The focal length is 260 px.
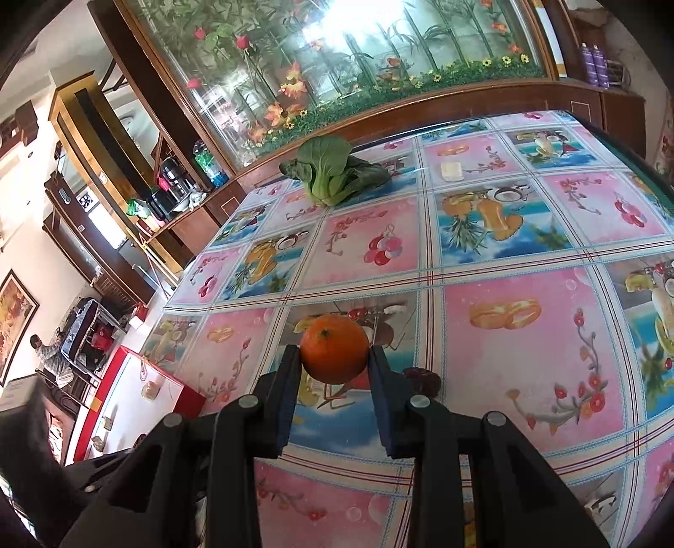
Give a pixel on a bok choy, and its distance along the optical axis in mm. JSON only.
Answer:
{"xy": [333, 175], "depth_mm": 335}

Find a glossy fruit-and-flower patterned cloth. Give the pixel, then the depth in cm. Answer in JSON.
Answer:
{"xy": [485, 295], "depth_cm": 16.4}

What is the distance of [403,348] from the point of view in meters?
0.170

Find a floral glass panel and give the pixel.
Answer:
(337, 63)

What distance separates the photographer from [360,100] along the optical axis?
3.186ft

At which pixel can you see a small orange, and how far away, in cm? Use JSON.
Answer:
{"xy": [334, 347], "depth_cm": 10.8}

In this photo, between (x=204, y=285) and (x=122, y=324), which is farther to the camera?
(x=122, y=324)

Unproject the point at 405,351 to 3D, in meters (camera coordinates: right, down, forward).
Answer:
(0.049, 0.045, 0.168)

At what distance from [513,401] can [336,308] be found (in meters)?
0.158

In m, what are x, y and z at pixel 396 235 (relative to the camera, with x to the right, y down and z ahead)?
(0.063, -0.050, 0.255)

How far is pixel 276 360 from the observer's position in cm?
21.7

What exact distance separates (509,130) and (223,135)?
1.412 meters

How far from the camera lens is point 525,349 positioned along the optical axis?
0.125 metres

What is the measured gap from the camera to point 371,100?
0.956 meters

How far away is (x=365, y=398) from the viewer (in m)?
0.158

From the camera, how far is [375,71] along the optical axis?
860 millimetres

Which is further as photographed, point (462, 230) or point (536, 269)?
point (462, 230)

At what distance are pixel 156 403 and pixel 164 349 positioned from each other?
98mm

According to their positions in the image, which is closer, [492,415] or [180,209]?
[492,415]

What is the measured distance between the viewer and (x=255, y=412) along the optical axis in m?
0.072

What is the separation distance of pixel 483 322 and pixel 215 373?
249 mm
